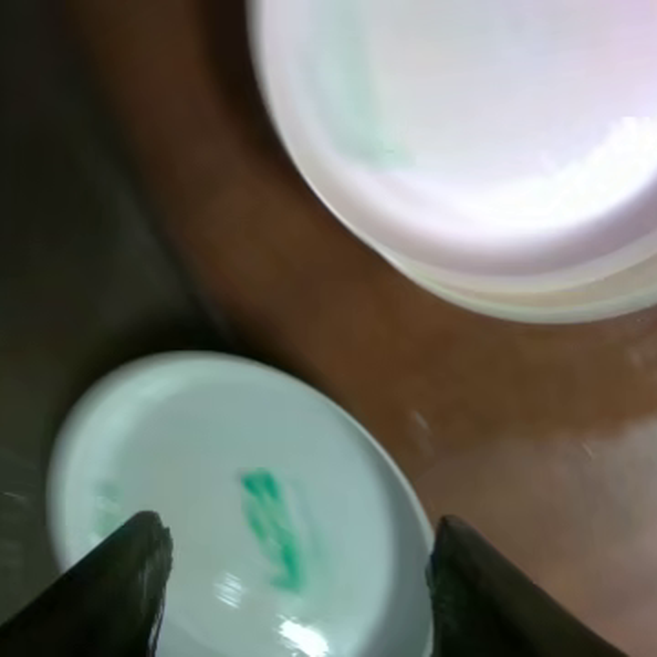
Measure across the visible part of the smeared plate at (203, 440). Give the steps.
True size ≈ 18.7 cm
Edge pixels: (50, 504), (418, 504)
Apparent size = 418 - 50 = 368 px
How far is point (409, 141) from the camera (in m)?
0.245
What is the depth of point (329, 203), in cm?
25.0
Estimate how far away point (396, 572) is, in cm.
27.4
